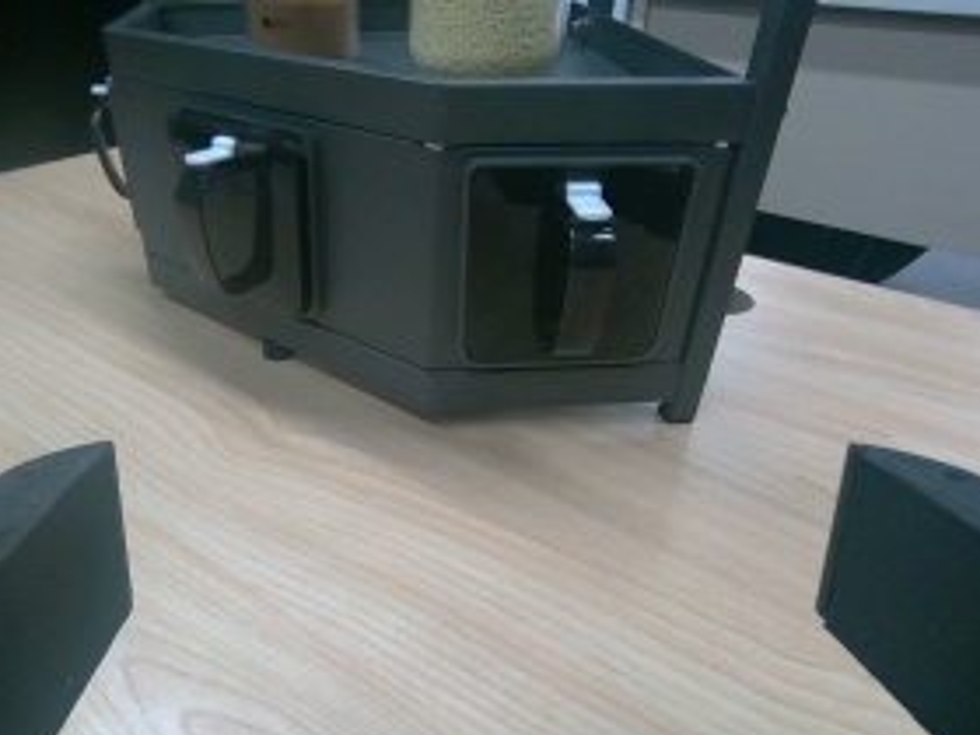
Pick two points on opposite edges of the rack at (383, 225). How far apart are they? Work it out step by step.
Real size ~ 14.8 cm
Edges: (460, 78), (460, 411)
Size in the image = 411 - 78 = 333 px
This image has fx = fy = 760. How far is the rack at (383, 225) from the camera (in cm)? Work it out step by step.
Distance = focal length * real size / size in the image = 760 * 14.8 / 333 = 33.8 cm
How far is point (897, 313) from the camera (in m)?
0.507
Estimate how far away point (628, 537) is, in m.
0.308
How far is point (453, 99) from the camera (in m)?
0.282
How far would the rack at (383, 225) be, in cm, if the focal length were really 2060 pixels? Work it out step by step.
Distance = focal length * real size / size in the image = 2060 * 14.8 / 333 = 91.6 cm
